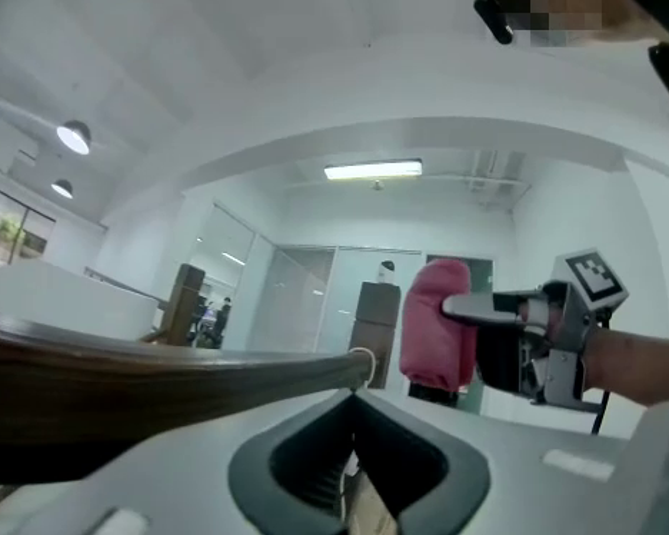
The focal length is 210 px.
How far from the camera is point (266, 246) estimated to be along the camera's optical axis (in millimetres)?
3283

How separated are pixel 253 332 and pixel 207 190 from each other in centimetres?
200.1

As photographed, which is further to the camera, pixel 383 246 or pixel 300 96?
pixel 383 246

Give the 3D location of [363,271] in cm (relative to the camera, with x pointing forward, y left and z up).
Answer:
(274.4, -37.3, -4.3)

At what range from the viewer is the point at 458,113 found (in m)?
0.80

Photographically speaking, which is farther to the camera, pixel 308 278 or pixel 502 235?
pixel 308 278

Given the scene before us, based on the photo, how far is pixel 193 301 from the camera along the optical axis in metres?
1.28

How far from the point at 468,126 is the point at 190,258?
104.70 inches

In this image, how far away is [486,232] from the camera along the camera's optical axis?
232.7 cm

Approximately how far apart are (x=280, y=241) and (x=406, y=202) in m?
1.98

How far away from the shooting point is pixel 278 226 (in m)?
3.40

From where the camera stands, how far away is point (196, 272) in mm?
1310

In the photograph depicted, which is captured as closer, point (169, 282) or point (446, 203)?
point (169, 282)

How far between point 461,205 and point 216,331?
4494 mm

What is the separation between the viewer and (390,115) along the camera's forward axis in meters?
0.94

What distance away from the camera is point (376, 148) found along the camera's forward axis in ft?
3.72

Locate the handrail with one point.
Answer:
[112,379]

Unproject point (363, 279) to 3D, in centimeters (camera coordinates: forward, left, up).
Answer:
(270.0, -36.8, -15.2)

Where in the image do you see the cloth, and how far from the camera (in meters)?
[440, 325], 0.214 meters
